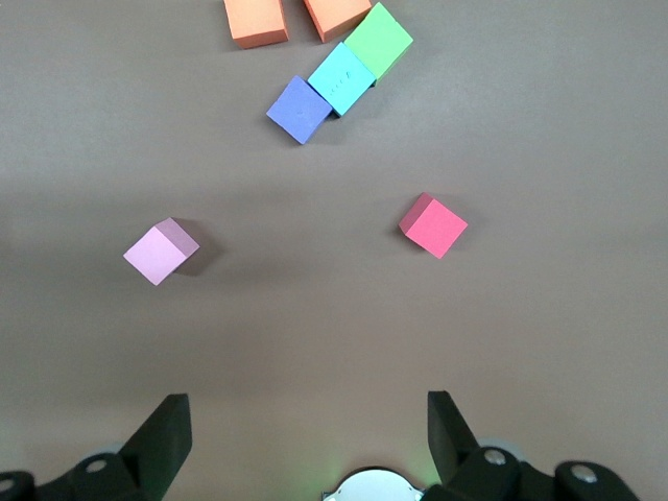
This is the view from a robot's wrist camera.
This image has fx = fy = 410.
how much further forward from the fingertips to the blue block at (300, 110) 0.352 metres
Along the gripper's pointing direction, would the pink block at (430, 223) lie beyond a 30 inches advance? no
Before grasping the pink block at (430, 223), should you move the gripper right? yes
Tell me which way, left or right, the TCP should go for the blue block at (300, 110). left
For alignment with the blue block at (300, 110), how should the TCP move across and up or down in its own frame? left 0.030 metres and up 0.193 metres
